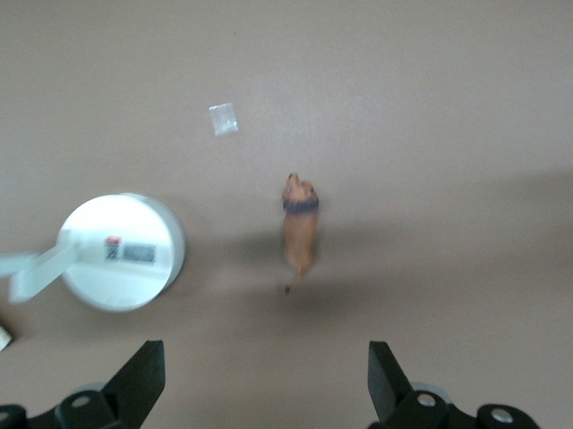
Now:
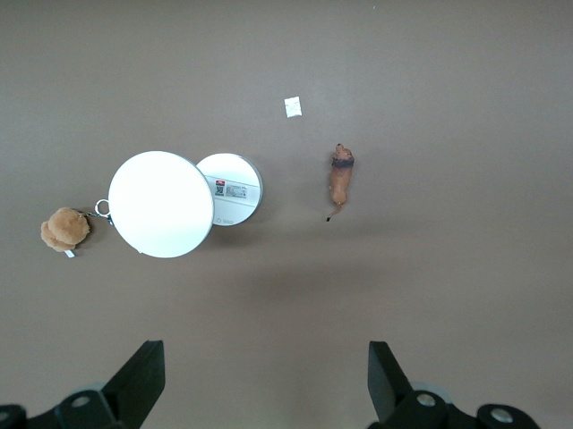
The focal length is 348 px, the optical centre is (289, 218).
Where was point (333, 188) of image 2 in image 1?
[289, 244]
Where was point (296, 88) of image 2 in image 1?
[228, 90]
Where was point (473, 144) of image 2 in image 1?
[502, 165]
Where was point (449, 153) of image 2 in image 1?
[467, 180]
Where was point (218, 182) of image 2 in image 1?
[109, 240]
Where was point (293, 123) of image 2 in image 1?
[225, 144]
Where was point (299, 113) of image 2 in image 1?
[234, 127]
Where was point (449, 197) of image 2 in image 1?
[471, 248]
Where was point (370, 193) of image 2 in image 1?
[349, 246]
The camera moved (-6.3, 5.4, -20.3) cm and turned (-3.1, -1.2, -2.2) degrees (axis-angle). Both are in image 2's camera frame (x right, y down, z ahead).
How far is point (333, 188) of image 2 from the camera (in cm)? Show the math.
In image 1: (289, 244)
Lens distortion: small
Without the rotation = (289, 244) rotated by (3.1, 1.2, 2.2) degrees = (296, 225)
Disparity in x = 296 - 333 = -37 px
Pixels from centre = 296 - 289 = 7 px
Depth = (focal length * move right - pixels from centre * move ahead) / disparity = (348 * (-6.3) - 7 * (-20.3)) / (-37) = (-2192.4 - (-142.1)) / (-37) = -2050.3 / (-37) = 55.4 cm
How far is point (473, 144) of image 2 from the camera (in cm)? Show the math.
In image 1: (502, 165)
Lens distortion: small
Without the rotation = (502, 165) rotated by (3.1, 1.2, 2.2) degrees = (516, 153)
Disparity in x = 516 - 473 = 43 px
Pixels from centre = 516 - 289 = 227 px
Depth = (focal length * move right - pixels from centre * move ahead) / disparity = (348 * (-6.3) - 227 * (-20.3)) / 43 = (-2192.4 - (-4608.1)) / 43 = 2415.7 / 43 = 56.2 cm
